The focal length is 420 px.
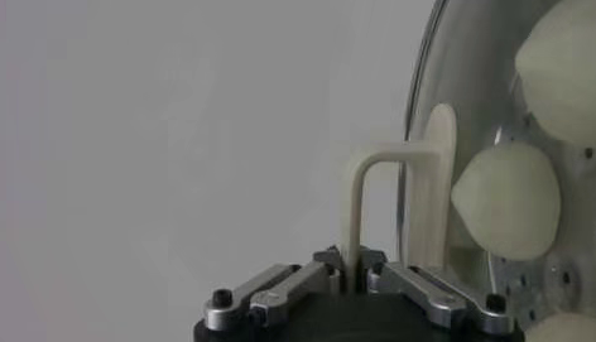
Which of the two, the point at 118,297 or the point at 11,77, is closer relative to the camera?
the point at 11,77

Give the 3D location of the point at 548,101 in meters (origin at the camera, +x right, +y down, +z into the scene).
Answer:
(0.119, -0.033, 0.186)

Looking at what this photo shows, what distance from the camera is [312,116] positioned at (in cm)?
46.6

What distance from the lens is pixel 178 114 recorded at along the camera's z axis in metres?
0.459

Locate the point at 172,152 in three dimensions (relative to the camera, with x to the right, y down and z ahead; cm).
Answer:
(-13.8, -2.2, 47.1)

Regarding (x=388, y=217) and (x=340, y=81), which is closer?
(x=340, y=81)

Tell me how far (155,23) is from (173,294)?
314 millimetres

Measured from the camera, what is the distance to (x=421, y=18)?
17.15 inches

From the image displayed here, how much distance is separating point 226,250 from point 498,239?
1.120 feet

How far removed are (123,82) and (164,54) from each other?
5.4 centimetres

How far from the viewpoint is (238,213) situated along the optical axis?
49.7 centimetres

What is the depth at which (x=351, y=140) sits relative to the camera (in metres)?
0.475

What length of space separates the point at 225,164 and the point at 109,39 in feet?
0.576

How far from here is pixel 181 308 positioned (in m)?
0.528

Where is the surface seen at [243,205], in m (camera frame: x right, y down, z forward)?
(-0.063, 0.039, 0.494)

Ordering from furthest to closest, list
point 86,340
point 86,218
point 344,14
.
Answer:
point 86,340, point 86,218, point 344,14

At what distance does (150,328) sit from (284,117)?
31.0 cm

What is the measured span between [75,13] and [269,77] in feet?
0.672

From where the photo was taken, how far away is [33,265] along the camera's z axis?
1.666ft

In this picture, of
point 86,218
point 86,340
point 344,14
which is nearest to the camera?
point 344,14

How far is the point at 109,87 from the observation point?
17.75 inches

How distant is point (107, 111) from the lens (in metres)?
0.458

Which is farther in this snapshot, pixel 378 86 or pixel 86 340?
pixel 86 340
